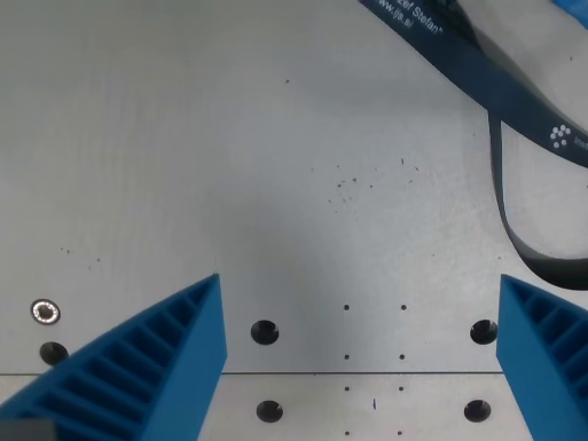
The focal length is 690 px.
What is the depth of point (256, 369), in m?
0.456
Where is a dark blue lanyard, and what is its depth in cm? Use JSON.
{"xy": [531, 112], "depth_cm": 37.1}
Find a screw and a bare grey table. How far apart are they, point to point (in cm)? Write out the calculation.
Screw: pixel (45, 310), depth ≈ 43.5 cm
Bare grey table: pixel (166, 172), depth ≈ 39.8 cm
Offset in the image plane ≈ 11.8 cm
Depth offset = 43.5 − 39.8 = 3.7 cm
Total distance = √(offset in the image plane² + depth offset²) = √(11.8² + 3.7²) = 12.4 cm
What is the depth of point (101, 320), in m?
0.439
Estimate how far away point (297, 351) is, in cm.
45.1
